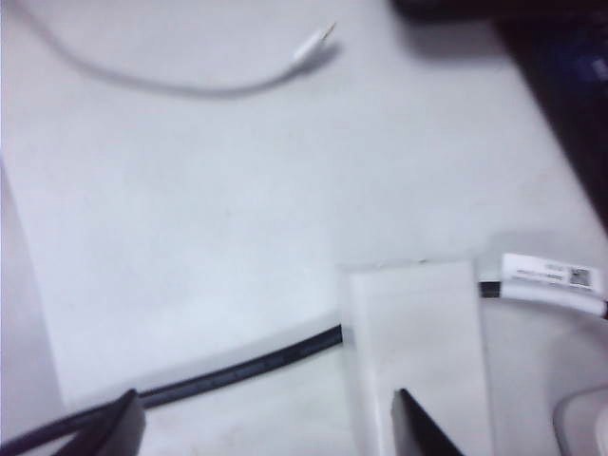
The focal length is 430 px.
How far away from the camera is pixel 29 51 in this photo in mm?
193

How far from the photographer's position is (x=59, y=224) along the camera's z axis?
17.6 cm

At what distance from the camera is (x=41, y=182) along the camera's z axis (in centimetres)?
17.9

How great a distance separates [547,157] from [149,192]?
181 mm

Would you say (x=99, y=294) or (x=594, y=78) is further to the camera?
(x=594, y=78)

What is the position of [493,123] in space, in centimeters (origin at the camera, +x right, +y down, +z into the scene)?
(8.7, -4.9, 20.6)

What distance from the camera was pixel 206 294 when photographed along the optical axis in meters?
0.174

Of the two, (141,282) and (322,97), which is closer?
(141,282)

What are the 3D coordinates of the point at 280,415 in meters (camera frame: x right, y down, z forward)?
(-0.011, 0.073, 0.166)

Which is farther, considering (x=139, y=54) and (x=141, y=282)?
(x=139, y=54)

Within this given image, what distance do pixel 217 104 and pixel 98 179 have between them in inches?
2.35

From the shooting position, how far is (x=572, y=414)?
0.167m

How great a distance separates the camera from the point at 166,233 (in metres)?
0.179

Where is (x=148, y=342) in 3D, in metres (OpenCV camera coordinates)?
(-0.062, 0.045, 0.168)

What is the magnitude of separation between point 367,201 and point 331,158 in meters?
0.026

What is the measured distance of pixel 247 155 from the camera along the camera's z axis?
0.624ft

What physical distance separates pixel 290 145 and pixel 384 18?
0.274ft

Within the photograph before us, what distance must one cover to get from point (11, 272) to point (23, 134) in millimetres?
59

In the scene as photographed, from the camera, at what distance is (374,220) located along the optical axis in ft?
0.619

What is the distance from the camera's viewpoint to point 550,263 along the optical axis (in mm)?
170

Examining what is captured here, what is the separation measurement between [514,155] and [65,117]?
0.202 meters
